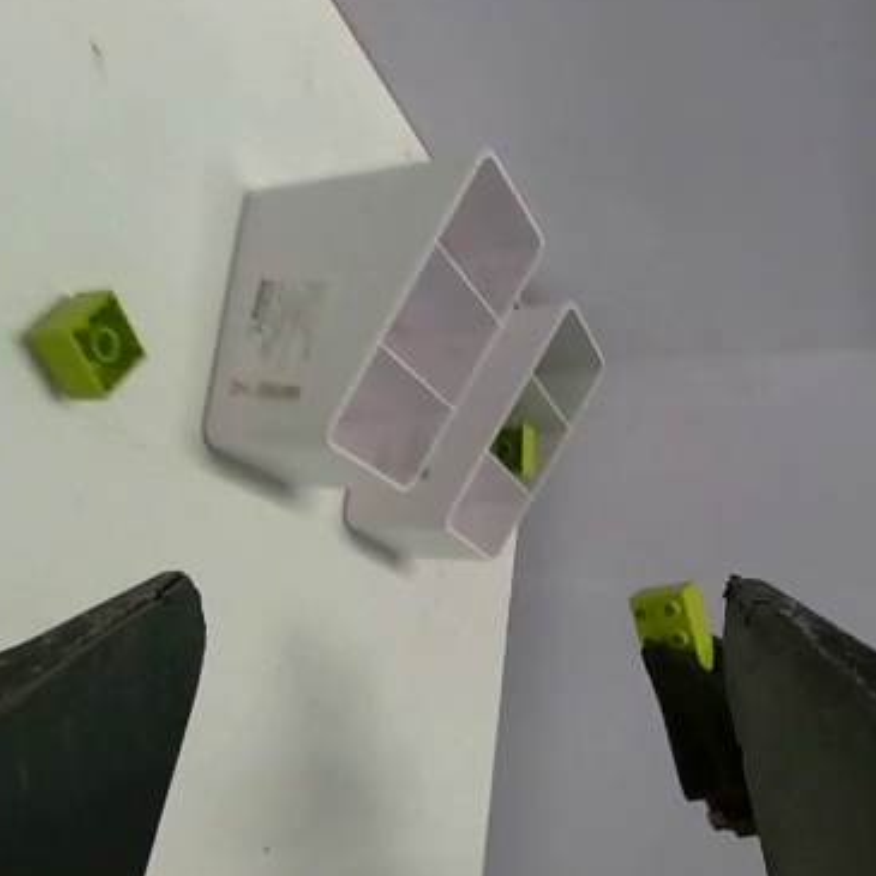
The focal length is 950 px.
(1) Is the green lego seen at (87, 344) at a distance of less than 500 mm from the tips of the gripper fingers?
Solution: Yes.
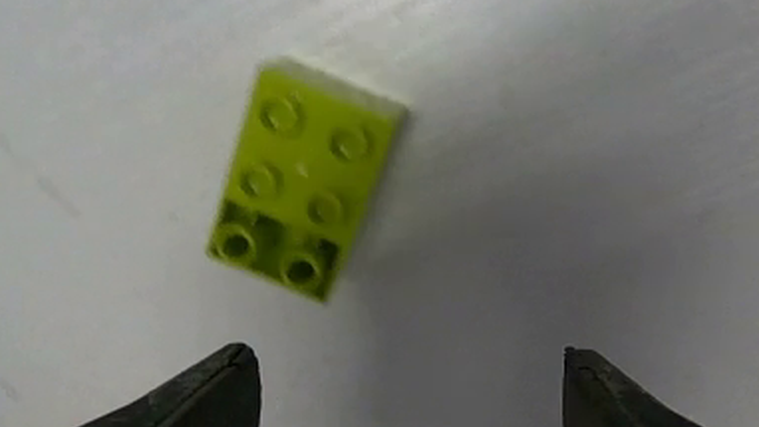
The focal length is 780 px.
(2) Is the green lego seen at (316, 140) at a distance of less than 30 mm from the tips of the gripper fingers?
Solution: No.
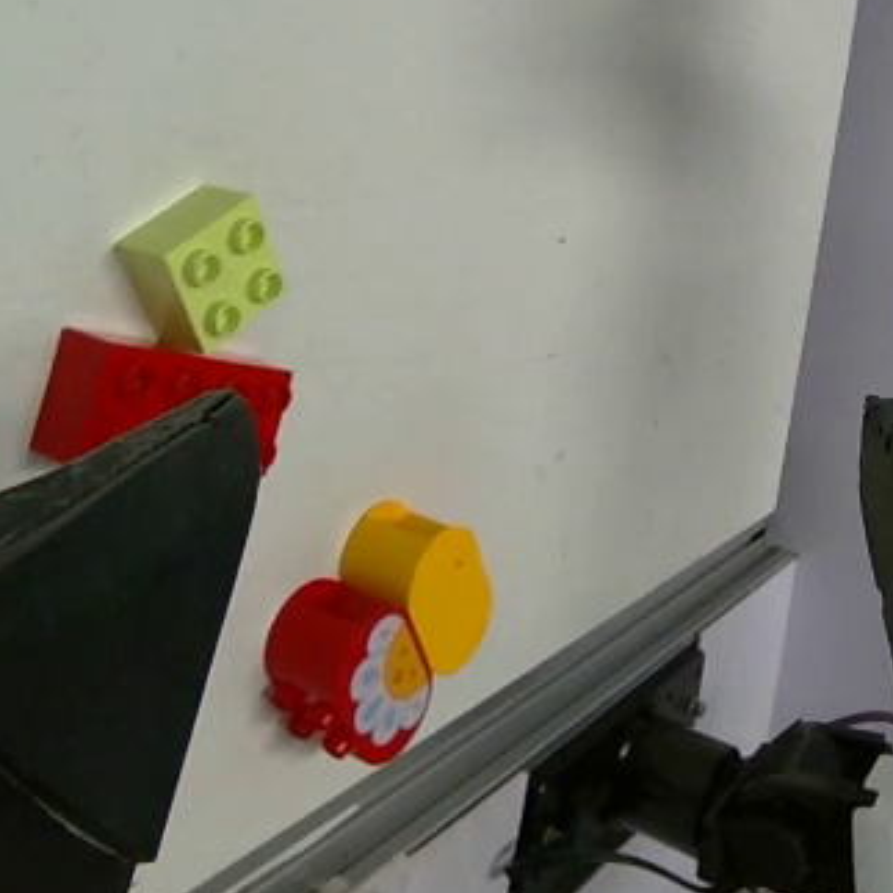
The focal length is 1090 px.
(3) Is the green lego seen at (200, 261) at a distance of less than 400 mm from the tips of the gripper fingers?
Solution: Yes.
